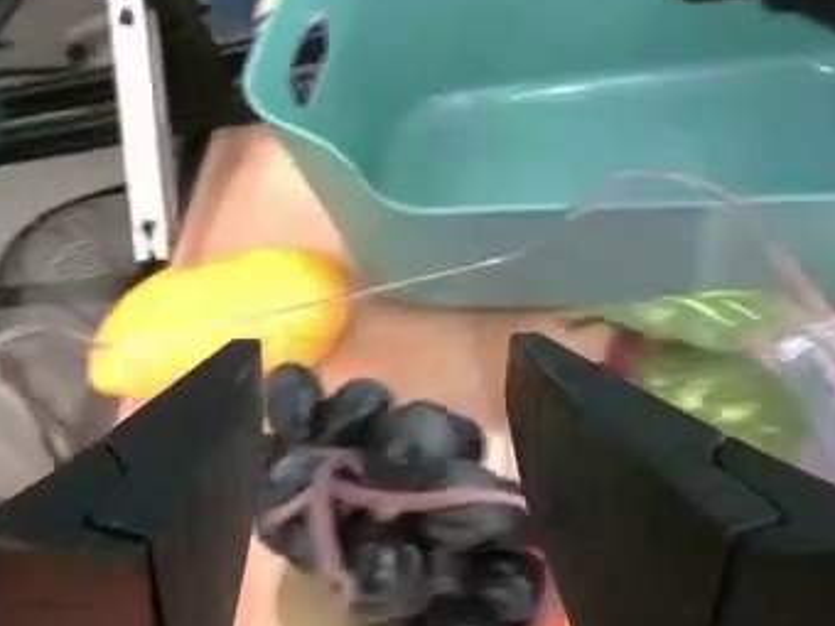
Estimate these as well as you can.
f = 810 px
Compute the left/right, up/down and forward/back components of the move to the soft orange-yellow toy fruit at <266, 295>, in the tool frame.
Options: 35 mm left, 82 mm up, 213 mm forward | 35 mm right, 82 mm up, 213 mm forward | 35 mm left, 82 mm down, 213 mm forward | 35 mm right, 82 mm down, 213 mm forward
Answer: 35 mm left, 82 mm down, 213 mm forward
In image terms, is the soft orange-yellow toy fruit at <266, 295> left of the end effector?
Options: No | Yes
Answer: Yes
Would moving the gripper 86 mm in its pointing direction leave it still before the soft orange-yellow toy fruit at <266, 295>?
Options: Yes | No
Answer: Yes
